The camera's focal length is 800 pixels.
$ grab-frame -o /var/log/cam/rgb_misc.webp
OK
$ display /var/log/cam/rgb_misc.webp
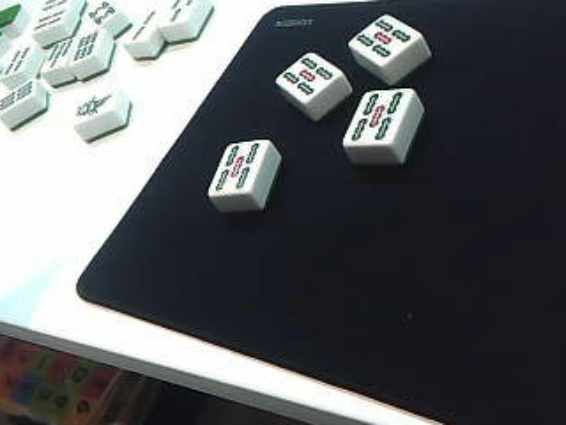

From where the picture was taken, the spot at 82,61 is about 29 inches away.
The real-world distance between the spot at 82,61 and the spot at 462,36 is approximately 14 inches.
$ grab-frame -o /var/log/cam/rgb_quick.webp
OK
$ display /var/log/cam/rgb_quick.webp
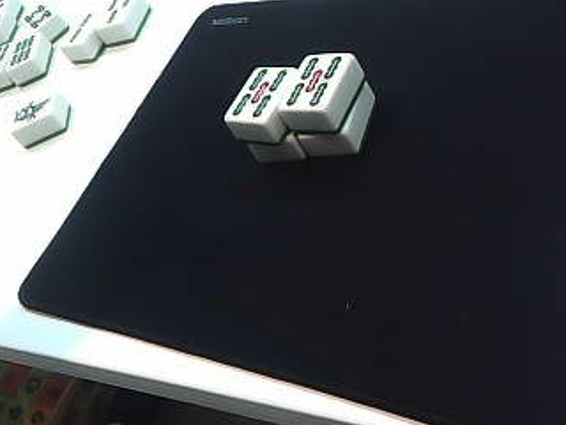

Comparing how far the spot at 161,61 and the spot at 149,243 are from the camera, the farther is the spot at 161,61.
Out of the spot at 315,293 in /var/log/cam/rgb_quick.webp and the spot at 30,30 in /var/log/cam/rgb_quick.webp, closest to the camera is the spot at 315,293 in /var/log/cam/rgb_quick.webp.
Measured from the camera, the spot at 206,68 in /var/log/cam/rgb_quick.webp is 24 inches away.
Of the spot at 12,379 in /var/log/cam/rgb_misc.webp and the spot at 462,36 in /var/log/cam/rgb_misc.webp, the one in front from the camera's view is the spot at 462,36 in /var/log/cam/rgb_misc.webp.
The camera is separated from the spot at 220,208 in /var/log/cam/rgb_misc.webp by 20 inches.
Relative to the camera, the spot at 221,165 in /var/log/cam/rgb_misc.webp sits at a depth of 20 inches.
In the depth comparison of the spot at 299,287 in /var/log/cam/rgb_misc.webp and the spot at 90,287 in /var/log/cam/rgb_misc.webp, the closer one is the spot at 299,287 in /var/log/cam/rgb_misc.webp.
